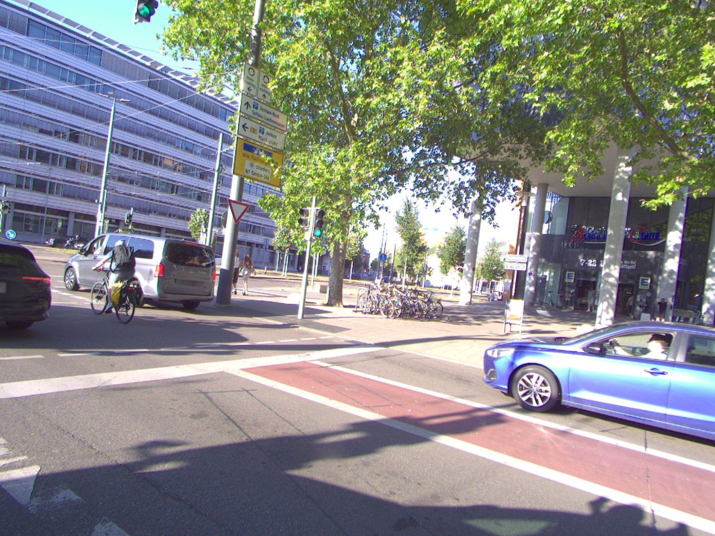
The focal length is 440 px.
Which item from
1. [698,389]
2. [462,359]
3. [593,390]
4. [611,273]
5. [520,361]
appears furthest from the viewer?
[611,273]

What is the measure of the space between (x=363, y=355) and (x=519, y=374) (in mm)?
3454

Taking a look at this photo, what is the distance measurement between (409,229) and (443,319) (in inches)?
775

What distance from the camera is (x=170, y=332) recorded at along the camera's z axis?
8849 mm

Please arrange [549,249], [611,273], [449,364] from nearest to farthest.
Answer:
[449,364]
[611,273]
[549,249]

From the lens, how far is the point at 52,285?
667 centimetres

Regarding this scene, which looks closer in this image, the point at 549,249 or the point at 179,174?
the point at 549,249

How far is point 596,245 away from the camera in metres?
36.5

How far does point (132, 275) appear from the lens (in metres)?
9.08

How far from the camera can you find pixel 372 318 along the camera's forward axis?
48.8 feet

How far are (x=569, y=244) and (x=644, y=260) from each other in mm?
7722

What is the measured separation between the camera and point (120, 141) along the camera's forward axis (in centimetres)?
5920

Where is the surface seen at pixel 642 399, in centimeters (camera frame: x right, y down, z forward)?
(361, 161, 546)

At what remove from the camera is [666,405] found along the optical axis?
529 centimetres

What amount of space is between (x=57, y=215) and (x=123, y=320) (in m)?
56.3

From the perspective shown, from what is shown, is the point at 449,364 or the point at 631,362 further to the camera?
the point at 449,364

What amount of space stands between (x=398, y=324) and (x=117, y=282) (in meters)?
8.08

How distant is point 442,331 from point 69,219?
5726cm

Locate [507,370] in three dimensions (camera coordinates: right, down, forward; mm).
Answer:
(2193, 1433, 6359)

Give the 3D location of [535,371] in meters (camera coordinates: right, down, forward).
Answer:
(2.52, 1.42, 6.16)

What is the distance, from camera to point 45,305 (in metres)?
6.52

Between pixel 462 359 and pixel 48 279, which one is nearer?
pixel 48 279

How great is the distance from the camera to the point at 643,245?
113 feet
